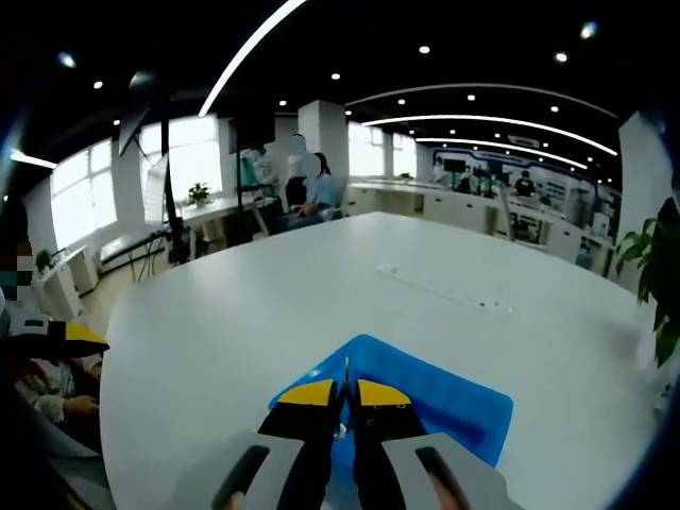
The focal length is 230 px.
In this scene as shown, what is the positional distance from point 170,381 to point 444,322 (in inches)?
15.63

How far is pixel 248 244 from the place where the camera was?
0.69 meters

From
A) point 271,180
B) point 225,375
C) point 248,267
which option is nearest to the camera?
point 225,375

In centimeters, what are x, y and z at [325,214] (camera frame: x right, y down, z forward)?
(-16.6, -55.6, 214.4)

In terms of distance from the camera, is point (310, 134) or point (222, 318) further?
point (310, 134)

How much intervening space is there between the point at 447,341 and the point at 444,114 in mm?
5038

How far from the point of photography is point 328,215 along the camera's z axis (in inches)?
85.13

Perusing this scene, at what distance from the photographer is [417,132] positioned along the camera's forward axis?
5.20m

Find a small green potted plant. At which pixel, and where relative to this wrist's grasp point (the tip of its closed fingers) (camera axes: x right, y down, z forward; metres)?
(198, 196), offset (-1.987, -1.093, 2.378)

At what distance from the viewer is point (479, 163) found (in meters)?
4.32

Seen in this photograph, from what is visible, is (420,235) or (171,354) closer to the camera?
(171,354)

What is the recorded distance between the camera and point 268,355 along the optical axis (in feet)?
0.86

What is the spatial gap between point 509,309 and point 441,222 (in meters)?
2.40

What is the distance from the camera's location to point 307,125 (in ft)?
11.27

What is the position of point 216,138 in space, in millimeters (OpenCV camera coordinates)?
(-2499, -2620, 3362)

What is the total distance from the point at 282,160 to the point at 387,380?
4.82m

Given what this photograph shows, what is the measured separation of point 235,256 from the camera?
23.38 inches

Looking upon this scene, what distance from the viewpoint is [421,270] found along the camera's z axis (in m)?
0.48
